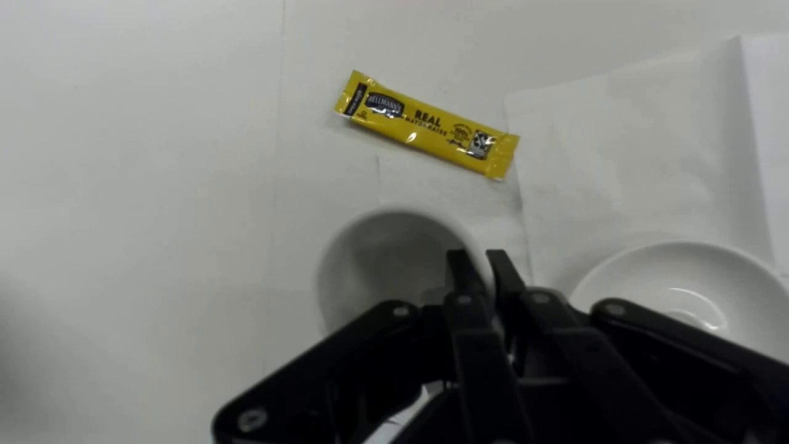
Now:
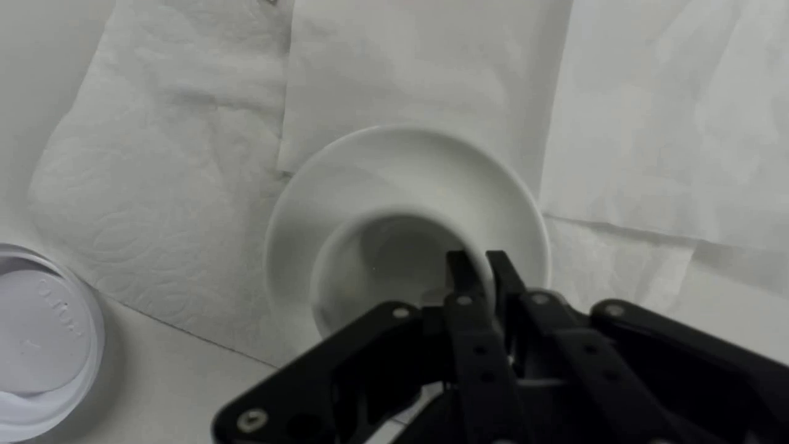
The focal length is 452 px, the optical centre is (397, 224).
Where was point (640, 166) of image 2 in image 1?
out of view
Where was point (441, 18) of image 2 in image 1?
[637, 151]
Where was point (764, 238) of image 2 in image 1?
out of view
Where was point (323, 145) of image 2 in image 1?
[570, 273]
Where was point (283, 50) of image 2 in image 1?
[515, 212]
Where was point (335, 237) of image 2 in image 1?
hidden
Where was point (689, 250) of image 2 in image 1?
out of view
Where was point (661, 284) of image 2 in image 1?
out of view
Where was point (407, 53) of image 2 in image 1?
[617, 186]
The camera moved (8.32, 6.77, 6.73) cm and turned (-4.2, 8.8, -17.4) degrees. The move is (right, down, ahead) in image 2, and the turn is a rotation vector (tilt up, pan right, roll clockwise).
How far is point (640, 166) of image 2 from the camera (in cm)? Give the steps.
Match in image 1: out of view, so can't triangulate
Depth: about 19.8 cm
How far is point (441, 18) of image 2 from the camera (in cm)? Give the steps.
Match in image 1: (637, 151)
Lens distortion: small
Corrected for the turn = (637, 151) rotated by (4.2, -8.8, 17.4) degrees = (571, 184)
Shift in y = 184 - 18 = 166 px
Pixels from centre = 184 - 224 = -40 px
Depth = (focal length * move down - pixels from centre * move ahead) / shift = (452 * 6.77 - (-40) * 6.73) / 166 = (3060.04 - (-269.2)) / 166 = 3329.24 / 166 = 20.1 cm
